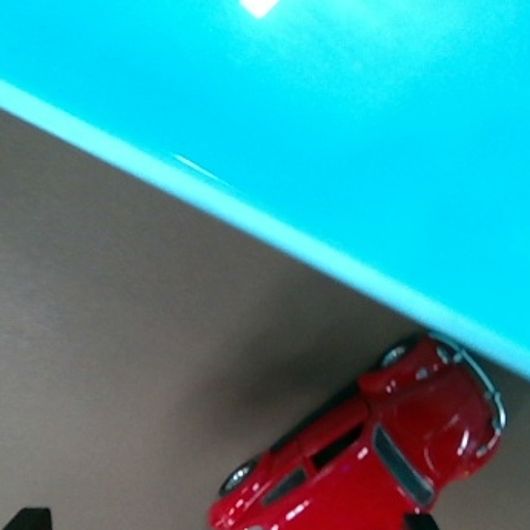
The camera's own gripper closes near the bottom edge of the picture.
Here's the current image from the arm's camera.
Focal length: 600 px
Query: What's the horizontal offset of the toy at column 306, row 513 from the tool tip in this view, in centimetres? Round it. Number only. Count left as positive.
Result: -2
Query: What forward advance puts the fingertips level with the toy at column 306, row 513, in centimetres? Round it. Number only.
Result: 3
